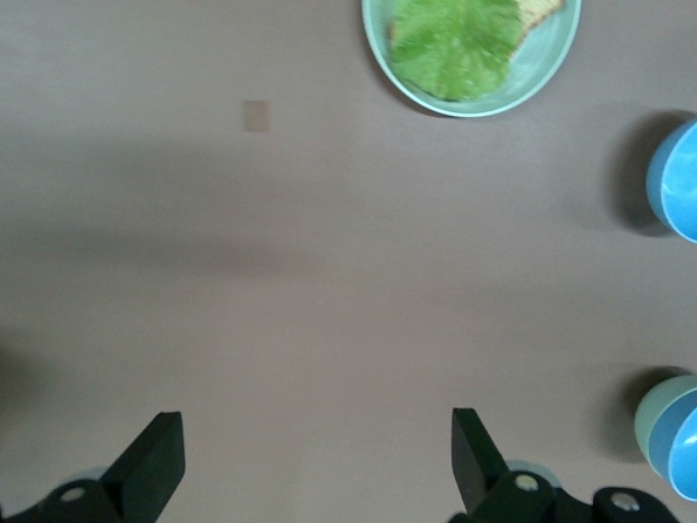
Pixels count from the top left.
Give the distance from the end effector fingertips to the mint-coloured green bowl at <540, 55>. Answer in a sentence. -> The Euclidean distance from the gripper fingertips to the mint-coloured green bowl at <540, 55> is 0.411 m.
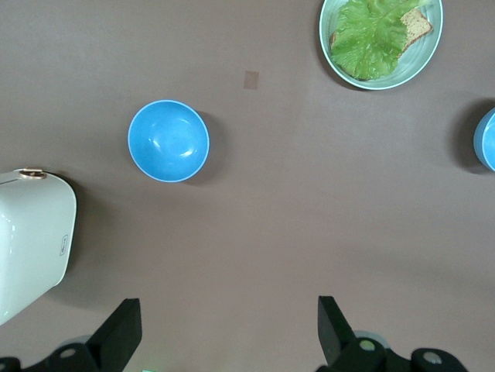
Give the distance from the end effector fingertips to the blue bowl at <167, 139>. Answer in a sentence. -> The Euclidean distance from the gripper fingertips to the blue bowl at <167, 139> is 0.429 m.
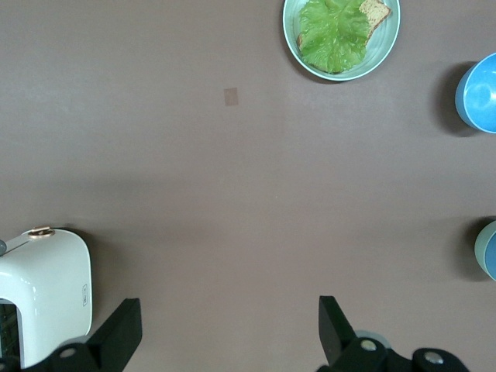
Give the distance from the end effector fingertips to the white appliance. Answer in a sentence. -> The Euclidean distance from the gripper fingertips to the white appliance is 0.432 m.
